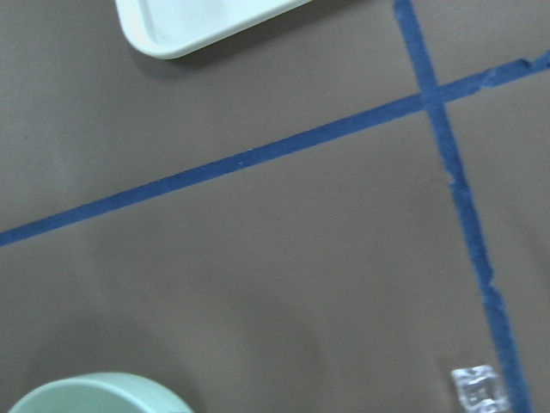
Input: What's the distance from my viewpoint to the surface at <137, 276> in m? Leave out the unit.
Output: 0.260
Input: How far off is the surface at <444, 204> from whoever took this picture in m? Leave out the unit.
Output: 0.213
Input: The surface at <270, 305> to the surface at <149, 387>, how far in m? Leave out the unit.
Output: 0.079
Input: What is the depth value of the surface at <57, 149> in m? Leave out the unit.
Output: 0.280
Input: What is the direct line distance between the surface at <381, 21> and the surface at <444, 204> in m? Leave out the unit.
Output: 0.109
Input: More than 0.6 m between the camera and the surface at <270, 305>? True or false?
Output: false
